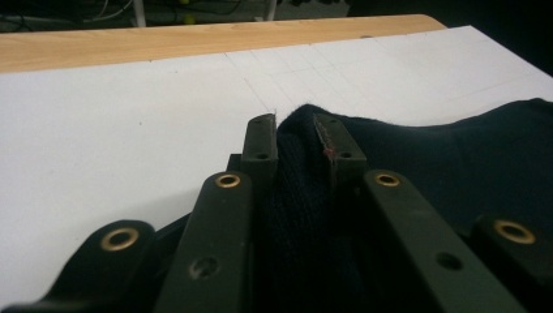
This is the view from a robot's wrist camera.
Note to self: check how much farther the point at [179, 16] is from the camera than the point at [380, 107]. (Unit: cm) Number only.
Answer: 134.4
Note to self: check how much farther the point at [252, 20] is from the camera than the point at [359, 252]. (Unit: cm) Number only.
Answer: 173.1
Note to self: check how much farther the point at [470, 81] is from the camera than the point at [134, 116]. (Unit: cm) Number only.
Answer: 17.9
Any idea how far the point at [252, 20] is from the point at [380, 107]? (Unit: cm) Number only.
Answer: 173.1
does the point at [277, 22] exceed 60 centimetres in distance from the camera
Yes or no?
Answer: no
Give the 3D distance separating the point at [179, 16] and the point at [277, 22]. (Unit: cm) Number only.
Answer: 148.1
